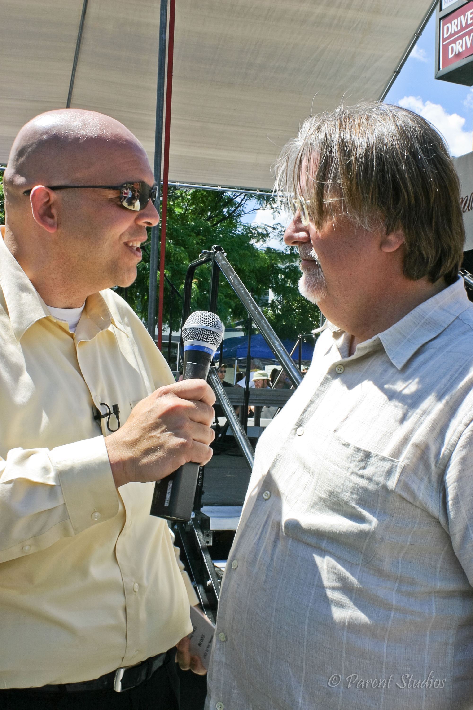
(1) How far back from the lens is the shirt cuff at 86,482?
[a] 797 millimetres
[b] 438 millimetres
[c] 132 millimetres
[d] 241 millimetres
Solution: a
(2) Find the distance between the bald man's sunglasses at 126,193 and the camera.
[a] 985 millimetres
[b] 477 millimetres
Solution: a
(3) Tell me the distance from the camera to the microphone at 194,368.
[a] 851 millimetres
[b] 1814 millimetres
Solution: a
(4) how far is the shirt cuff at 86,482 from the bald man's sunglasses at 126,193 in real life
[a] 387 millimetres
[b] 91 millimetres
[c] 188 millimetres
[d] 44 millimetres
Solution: a
